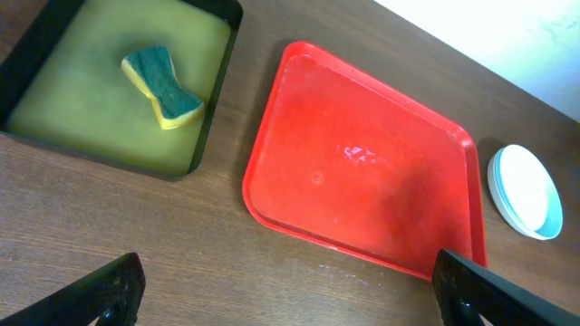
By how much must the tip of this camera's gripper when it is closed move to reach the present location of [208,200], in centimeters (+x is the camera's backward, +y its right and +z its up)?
(-23.7, -9.2, -0.8)

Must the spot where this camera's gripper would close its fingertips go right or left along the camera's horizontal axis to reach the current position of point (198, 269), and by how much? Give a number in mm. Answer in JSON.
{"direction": "left", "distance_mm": 95}

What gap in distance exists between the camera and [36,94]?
29.2 centimetres

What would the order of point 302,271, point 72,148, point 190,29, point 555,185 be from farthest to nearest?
point 555,185
point 190,29
point 302,271
point 72,148

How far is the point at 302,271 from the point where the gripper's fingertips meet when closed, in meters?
0.273

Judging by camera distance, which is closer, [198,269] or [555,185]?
[198,269]

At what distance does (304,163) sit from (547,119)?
776mm

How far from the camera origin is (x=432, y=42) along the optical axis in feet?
2.163

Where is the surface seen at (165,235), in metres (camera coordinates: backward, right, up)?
(-0.302, -0.130, -0.075)

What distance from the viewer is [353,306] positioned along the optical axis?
363 mm

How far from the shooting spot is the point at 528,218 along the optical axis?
571 millimetres

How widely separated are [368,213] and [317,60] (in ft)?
0.835

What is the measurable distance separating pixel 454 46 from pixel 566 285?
54.8cm

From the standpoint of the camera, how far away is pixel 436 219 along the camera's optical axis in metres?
0.470

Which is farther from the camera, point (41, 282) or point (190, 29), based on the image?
point (190, 29)

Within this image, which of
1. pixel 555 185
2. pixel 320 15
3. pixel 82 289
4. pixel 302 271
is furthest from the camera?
pixel 555 185

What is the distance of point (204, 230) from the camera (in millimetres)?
320

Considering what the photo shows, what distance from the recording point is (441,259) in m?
0.092

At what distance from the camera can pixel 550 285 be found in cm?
53.8

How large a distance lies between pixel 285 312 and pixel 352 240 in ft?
0.413

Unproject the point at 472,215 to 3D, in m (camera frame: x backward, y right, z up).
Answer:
(-0.506, 0.315, -0.089)

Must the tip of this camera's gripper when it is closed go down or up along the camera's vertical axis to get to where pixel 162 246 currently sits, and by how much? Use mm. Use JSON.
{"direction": "down", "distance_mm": 51}

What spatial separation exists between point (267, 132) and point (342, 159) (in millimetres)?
117

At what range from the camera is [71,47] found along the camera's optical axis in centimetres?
32.2

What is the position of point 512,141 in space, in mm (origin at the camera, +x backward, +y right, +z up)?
(-662, 503, 50)

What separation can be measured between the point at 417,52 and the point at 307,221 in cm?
46.4
